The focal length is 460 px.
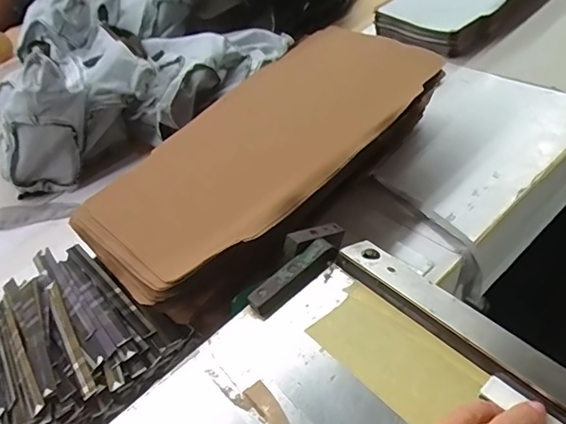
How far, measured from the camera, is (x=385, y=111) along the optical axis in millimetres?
512

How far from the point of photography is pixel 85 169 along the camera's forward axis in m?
0.719

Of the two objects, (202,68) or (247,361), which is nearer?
(247,361)

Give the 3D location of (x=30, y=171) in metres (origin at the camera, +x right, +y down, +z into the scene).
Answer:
(-0.379, -0.061, 0.690)

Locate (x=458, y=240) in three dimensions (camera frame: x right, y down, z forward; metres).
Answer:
(0.196, 0.032, 0.513)

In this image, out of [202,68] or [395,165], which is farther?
[202,68]

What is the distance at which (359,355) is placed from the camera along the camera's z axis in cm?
32.5

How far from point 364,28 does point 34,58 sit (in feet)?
1.943

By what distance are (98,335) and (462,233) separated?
15.82 inches

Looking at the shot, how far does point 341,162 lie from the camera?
47.7cm

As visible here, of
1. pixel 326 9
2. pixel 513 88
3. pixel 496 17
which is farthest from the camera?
pixel 326 9

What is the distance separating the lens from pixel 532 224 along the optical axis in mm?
644

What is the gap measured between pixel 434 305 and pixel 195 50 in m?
0.639

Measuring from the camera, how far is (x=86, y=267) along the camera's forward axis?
0.497 metres

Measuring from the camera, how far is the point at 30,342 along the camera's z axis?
1.456 ft

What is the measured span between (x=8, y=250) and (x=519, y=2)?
0.897m

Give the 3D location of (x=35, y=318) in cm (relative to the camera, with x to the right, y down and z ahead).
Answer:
(-24.6, 10.6, 45.7)

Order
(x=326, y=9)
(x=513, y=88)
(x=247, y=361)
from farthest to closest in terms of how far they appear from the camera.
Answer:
(x=326, y=9) > (x=513, y=88) > (x=247, y=361)

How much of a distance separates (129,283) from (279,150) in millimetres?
202

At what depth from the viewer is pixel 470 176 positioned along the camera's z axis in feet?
1.932

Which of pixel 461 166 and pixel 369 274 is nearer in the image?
pixel 369 274

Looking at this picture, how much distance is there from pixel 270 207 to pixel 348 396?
0.193m

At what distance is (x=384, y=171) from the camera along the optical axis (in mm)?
611
